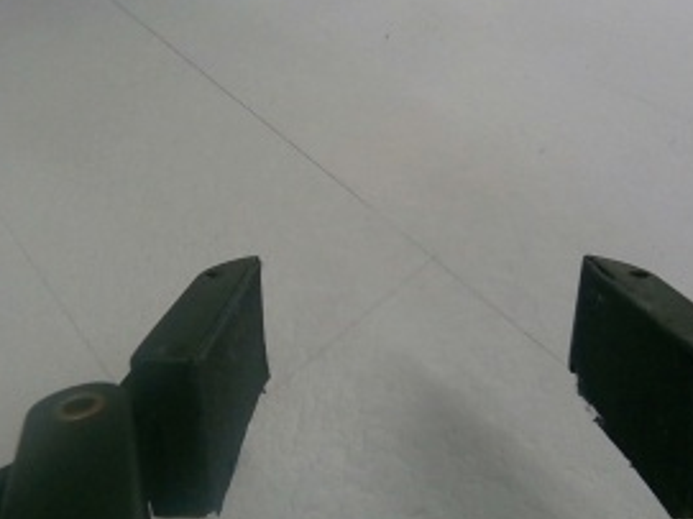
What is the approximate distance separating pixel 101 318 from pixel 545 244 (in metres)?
0.137

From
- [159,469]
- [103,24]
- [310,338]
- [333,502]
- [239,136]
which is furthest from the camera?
[103,24]

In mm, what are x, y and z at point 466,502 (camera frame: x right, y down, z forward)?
(29, 58, 132)

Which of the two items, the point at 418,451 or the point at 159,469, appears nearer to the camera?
the point at 159,469

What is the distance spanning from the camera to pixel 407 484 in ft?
0.444

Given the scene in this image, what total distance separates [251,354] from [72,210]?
13.0 cm

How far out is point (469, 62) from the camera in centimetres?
22.4

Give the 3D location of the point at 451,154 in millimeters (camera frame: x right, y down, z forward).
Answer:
(37, -37, 195)

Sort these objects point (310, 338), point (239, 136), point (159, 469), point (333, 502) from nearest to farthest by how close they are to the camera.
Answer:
point (159, 469)
point (333, 502)
point (310, 338)
point (239, 136)

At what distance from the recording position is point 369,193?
188 millimetres

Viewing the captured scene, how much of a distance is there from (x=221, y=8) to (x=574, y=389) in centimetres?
21.9

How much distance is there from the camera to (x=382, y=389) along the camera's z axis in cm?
14.9

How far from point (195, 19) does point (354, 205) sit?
132 millimetres

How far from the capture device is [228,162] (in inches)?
7.86

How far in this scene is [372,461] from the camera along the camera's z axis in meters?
0.139

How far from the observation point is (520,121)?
0.666 ft

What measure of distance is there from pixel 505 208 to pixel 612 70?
0.087m

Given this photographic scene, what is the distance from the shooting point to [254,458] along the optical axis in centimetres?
14.1

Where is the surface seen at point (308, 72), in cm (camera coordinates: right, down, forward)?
(-1.5, -7.5, 22.6)

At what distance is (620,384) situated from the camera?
3.29 inches

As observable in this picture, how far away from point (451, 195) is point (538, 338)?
5.7cm

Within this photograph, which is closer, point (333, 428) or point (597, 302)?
point (597, 302)

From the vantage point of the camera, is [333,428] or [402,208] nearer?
[333,428]
